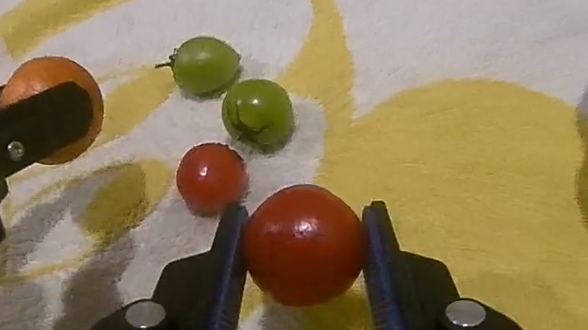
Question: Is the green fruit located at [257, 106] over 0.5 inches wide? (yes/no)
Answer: yes

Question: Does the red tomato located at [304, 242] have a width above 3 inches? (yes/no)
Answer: no

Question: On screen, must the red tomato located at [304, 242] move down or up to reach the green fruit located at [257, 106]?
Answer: up

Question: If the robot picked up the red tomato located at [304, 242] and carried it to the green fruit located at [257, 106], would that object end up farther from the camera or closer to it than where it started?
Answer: farther

